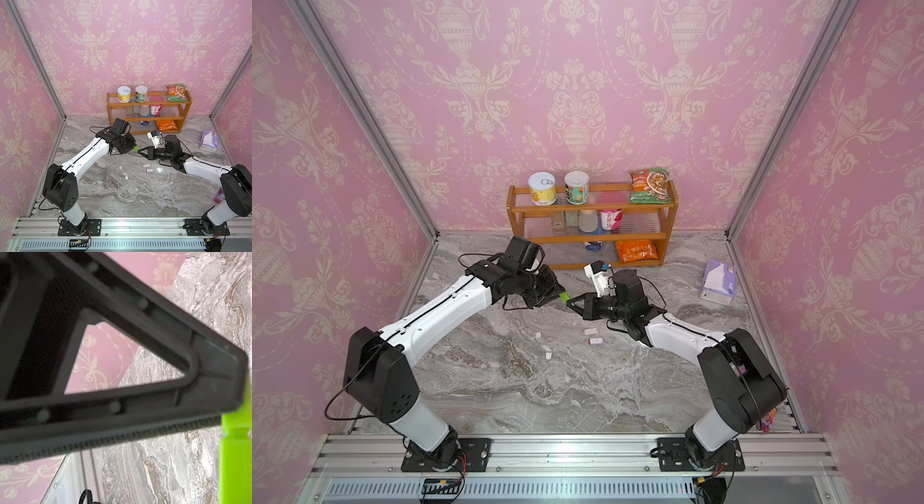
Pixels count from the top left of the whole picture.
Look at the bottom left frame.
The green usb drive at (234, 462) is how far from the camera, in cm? 8.8 cm
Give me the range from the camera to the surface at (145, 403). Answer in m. 0.092 m
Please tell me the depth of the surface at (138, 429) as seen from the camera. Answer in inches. 3.7 in
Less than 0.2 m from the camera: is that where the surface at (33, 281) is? yep
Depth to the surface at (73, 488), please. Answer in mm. 692 mm
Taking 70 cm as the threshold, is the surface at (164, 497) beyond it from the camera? nope
